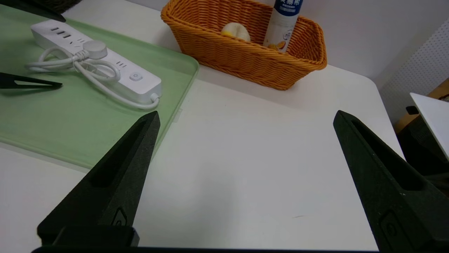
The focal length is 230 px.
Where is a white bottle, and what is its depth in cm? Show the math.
Position in the image: (278, 21)
Edges: (270, 19), (294, 26)
Span in pixels = sqrt((294 - 270)^2 + (26 - 19)^2) = 25 px
True span ≈ 4.7 cm
Distance from the camera = focal length * true span / span in pixels = 230 * 4.7 / 25 = 43.2 cm
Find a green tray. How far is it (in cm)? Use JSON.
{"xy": [67, 122], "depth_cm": 29.9}
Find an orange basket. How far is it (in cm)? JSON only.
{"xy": [197, 18], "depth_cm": 50.5}
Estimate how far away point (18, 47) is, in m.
0.367
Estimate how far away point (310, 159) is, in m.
0.355
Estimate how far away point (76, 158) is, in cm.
27.0
